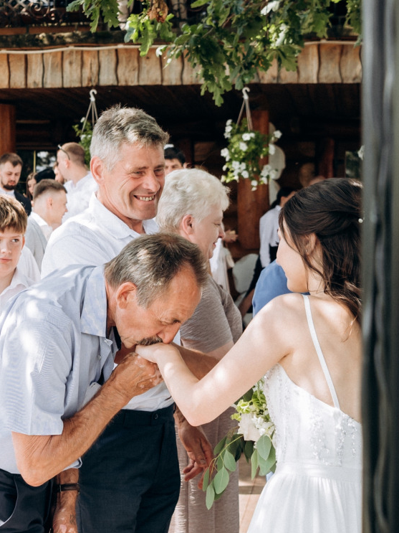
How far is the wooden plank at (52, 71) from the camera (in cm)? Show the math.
Endpoints: (51, 49), (51, 88)
Actual size: about 39.1 cm
Size in the image = 88 - 49 = 39 px
Focal length: about 890 px
Distance from the camera = focal length * actual size / size in the image = 890 * 39.1 / 39 = 892.3 cm
